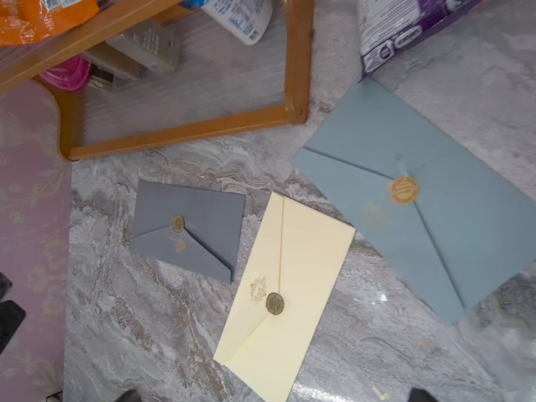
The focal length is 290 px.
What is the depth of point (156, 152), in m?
0.456
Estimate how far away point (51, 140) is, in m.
0.609
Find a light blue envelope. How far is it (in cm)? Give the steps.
Pixel: (428, 201)
Opposite edges: (326, 119), (510, 278)
Size in pixels = √((510 − 326)² + (278 − 119)²) = 243 px
Real size ≈ 21.9 cm
Depth = focal length × real size ÷ size in pixels = 290 × 21.9 ÷ 243 = 26.1 cm
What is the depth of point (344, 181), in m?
0.302
